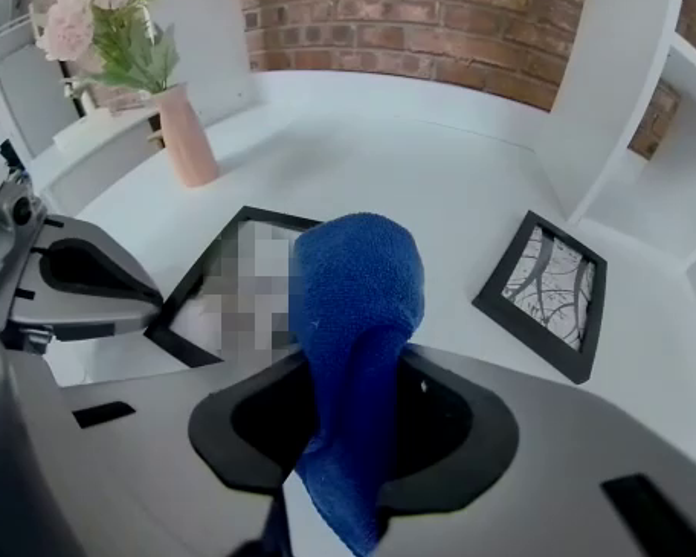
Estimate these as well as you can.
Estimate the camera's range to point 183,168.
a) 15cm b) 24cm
b
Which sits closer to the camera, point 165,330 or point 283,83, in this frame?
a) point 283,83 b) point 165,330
b
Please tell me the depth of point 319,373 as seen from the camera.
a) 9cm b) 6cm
a
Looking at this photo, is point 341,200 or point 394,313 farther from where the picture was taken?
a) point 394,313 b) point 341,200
b
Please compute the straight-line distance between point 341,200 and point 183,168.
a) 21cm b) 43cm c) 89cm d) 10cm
a
